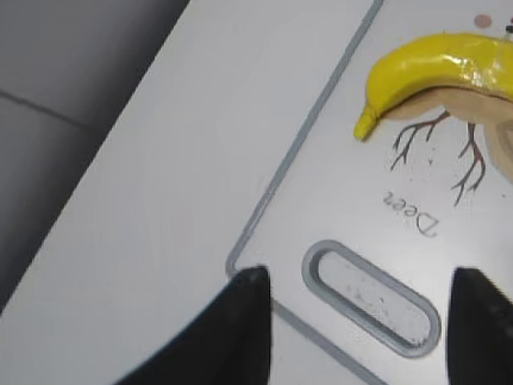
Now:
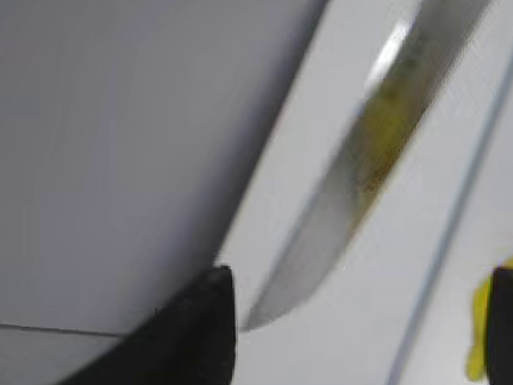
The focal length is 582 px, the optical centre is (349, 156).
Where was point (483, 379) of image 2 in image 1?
[371, 143]
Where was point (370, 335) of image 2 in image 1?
[285, 112]
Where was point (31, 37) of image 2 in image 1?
out of view
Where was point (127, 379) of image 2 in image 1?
on the gripper
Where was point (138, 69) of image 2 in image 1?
out of view
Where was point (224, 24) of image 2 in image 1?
out of view
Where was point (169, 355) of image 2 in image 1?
on the gripper
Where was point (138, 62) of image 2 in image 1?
out of view
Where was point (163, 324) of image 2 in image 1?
on the gripper
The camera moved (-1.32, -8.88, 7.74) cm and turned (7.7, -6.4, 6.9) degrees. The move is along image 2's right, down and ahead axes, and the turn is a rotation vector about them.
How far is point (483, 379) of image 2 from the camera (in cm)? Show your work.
Same point in image 1: (371, 143)
Lens distortion: small
Corrected for the turn = (371, 143) rotated by (-7.7, 6.4, -6.9) degrees = (440, 215)
Parallax in y = 215 − 379 = -164 px
Pixels from centre = 215 − 156 = 59 px
Depth = (focal length × move down − pixels from centre × move ahead) ÷ parallax = (582 × (-8.88) − 59 × 7.74) ÷ (-164) = (-5168.16 − 456.66) ÷ (-164) = -5624.82 ÷ (-164) = 34.3 cm
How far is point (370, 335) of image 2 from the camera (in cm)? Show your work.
Same point in image 1: (285, 112)
Lens distortion: small
Corrected for the turn = (285, 112) rotated by (-7.7, 6.4, -6.9) degrees = (350, 194)
Parallax in y = 194 − 335 = -141 px
Pixels from centre = 194 − 156 = 38 px
Depth = (focal length × move down − pixels from centre × move ahead) ÷ parallax = (582 × (-8.88) − 38 × 7.74) ÷ (-141) = (-5168.16 − 294.12) ÷ (-141) = -5462.28 ÷ (-141) = 38.7 cm
